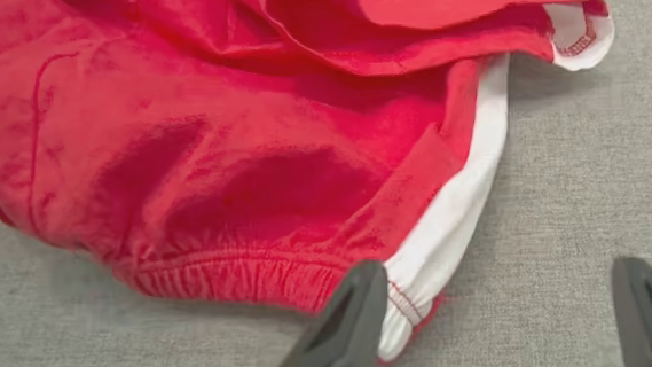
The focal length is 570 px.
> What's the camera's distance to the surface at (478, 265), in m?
0.189 m
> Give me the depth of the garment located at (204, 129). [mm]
206 mm
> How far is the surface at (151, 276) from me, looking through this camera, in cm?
20.7 cm
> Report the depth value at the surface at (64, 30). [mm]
250 mm
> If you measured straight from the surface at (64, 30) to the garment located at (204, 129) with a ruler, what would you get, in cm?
8.3 cm
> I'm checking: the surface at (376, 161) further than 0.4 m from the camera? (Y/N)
N
